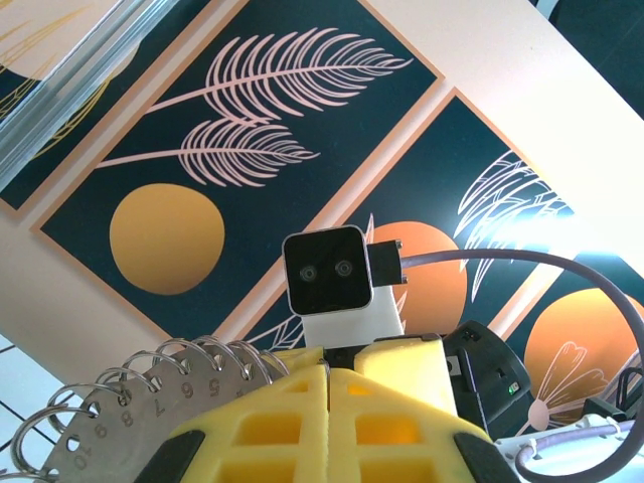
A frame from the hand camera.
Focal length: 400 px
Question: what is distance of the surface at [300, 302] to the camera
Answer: 7.9in.

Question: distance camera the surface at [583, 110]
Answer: 27.0in.

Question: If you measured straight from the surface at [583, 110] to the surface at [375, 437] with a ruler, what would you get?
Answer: 31.7in.

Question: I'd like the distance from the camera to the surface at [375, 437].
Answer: 2.9in.

